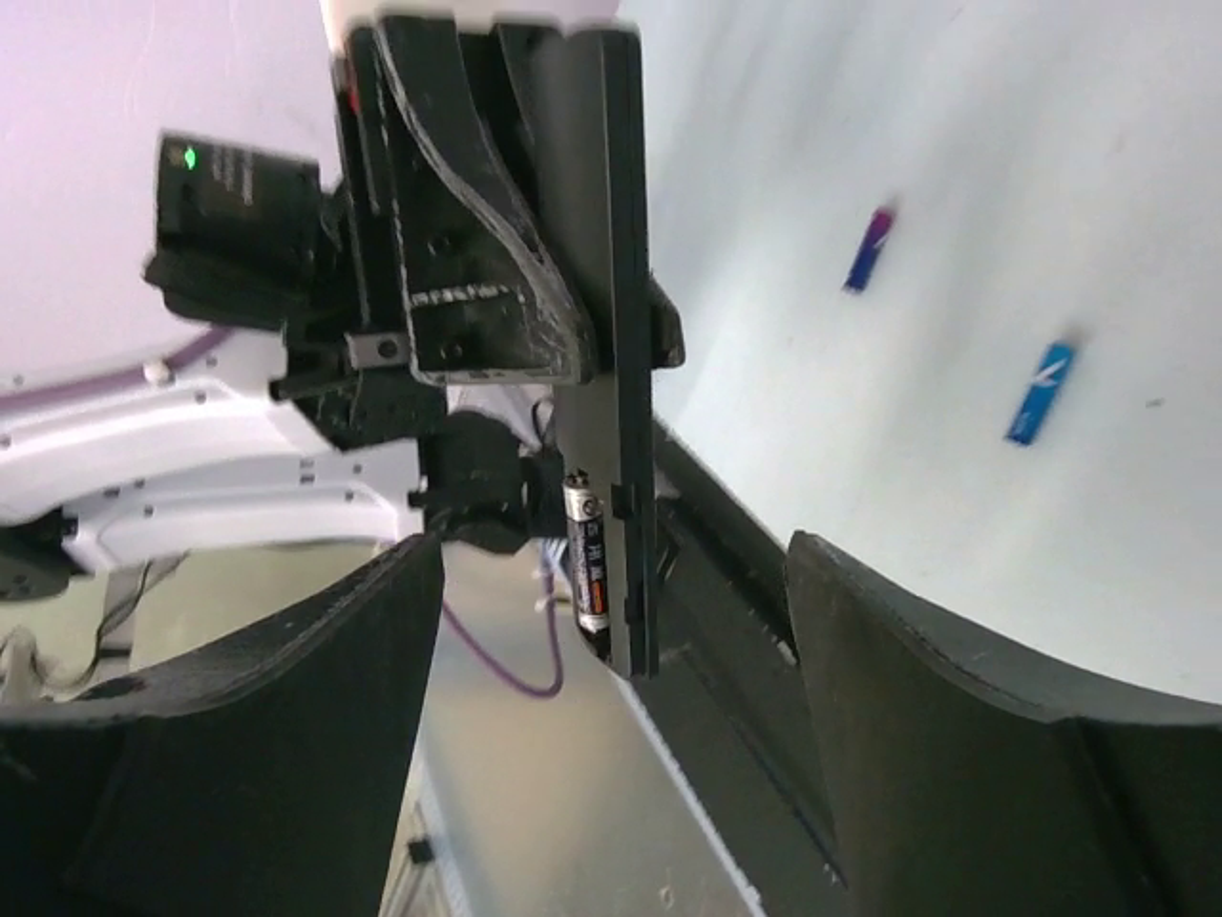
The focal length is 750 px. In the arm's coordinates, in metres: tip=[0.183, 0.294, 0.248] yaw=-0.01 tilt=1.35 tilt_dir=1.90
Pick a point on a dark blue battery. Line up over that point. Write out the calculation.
Dark blue battery: pixel (884, 218)
Going straight down, the gripper lands at: (1132, 601)
Gap right in the picture: about -0.072 m
Gap up in the picture: about 0.196 m
Picture right, in the arm's axes = (cos(yaw), sin(yaw)) = (cos(-0.01), sin(-0.01)) = (1.000, -0.010)
Picture up, in the arm's axes = (-sin(yaw), cos(yaw)) = (0.010, 1.000)
Move = gap right * picture right + gap up * picture up = -0.072 * (1.000, -0.010) + 0.196 * (0.010, 1.000) = (-0.070, 0.197) m
New position = tip + move = (0.183, 0.294) + (-0.070, 0.197) = (0.113, 0.491) m
Length of the move = sqrt((-0.070)^2 + 0.197^2) = 0.209 m
Already lined up (within 0.02 m)? 0.209 >= 0.02, so no
